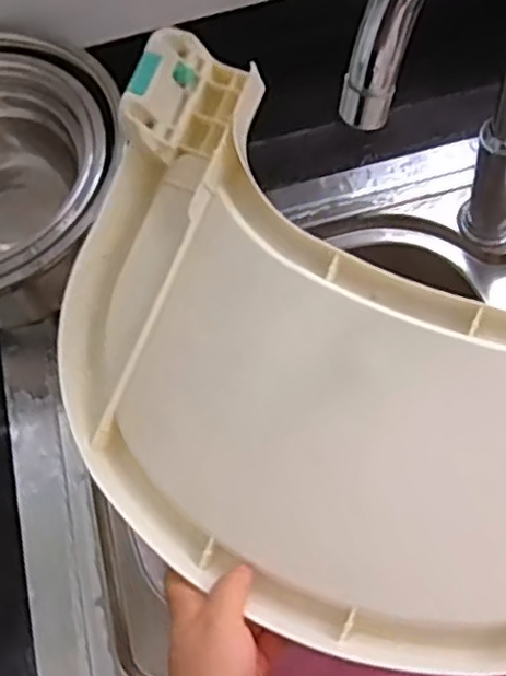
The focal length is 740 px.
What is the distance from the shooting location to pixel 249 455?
49.1 cm

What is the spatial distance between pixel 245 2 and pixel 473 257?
0.328 metres

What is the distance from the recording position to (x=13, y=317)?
0.715m

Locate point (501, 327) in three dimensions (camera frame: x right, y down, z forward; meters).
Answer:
(0.155, -0.006, 0.440)

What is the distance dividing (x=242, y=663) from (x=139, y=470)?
150 mm

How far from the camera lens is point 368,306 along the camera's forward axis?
1.549 ft

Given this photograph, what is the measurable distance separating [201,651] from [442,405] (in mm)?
200

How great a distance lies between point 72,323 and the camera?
0.522m

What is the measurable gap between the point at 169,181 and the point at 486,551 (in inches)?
12.79

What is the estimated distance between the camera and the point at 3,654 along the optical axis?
22.51 inches

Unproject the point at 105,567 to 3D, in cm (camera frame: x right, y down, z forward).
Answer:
(-11.1, 18.0, 58.9)

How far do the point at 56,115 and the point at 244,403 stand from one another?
327mm

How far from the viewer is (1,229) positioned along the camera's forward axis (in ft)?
2.405

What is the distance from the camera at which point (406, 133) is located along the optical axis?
0.723 meters

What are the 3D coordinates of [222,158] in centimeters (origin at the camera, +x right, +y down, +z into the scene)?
(-1.7, -11.9, 50.6)

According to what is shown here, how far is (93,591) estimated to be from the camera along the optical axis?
58.2cm

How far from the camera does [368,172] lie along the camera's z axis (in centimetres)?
71.2
